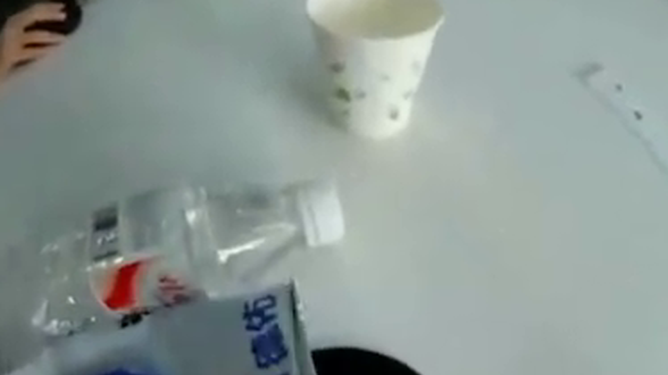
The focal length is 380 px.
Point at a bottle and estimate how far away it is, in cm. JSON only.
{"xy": [163, 247], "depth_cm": 14.7}
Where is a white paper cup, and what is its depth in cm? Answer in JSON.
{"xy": [374, 27], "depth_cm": 19.9}
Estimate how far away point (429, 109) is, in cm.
23.4
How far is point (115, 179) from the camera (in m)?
0.234
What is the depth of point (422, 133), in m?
0.226
